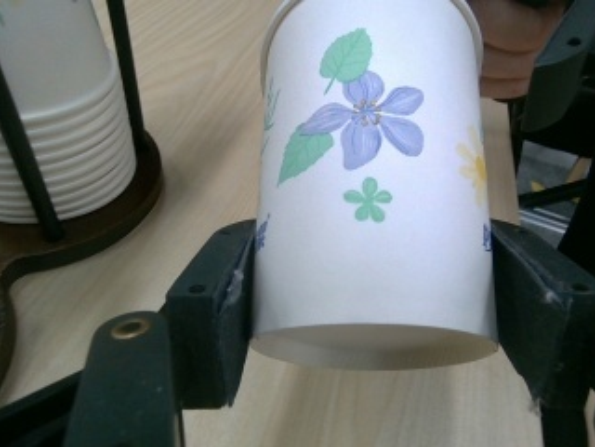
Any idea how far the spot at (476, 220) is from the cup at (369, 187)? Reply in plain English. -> Straight-line distance, the spot at (476, 220) to the cup at (369, 187): 0.022 meters.
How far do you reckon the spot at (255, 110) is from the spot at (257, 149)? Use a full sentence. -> The actual distance between the spot at (255, 110) and the spot at (257, 149) is close to 0.042 meters.
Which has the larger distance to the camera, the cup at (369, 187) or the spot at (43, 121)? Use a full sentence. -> Out of the cup at (369, 187) and the spot at (43, 121), the one further from the camera is the spot at (43, 121).
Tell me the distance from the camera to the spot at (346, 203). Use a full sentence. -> In camera coordinates, the spot at (346, 203) has a depth of 0.068 meters.
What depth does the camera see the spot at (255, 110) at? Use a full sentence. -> The camera's distance to the spot at (255, 110) comes out to 0.279 meters.
